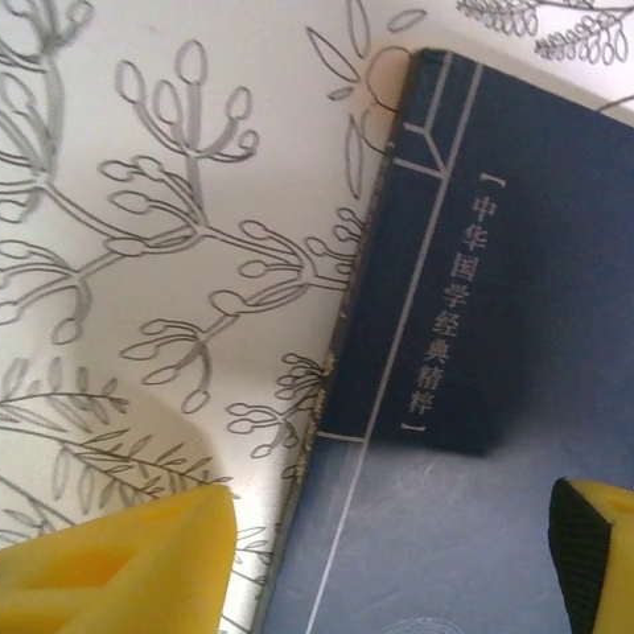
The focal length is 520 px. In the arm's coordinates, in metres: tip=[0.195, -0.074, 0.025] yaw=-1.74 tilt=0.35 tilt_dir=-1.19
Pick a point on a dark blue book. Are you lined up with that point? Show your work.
Dark blue book: pixel (573, 300)
Where the gripper would land: (385, 485)
Offset right in the picture ≈ 0.039 m
Offset up in the picture ≈ 0.034 m
Picture right, in the arm's axes = (cos(yaw), sin(yaw)) = (cos(-1.74), sin(-1.74)) = (-0.168, -0.986)
Picture up, in the arm's axes = (-sin(yaw), cos(yaw)) = (0.986, -0.168)
Move = offset right * picture right + offset up * picture up = 0.039 * (-0.168, -0.986) + 0.034 * (0.986, -0.168) = (0.027, -0.044) m
Goal = tip + move = (0.195, -0.074) + (0.027, -0.044) = (0.222, -0.118) m
Length of the move = sqrt(0.027^2 + (-0.044)^2) = 0.052 m
Lined up (within 0.02 m)? 0.052 >= 0.02, so no
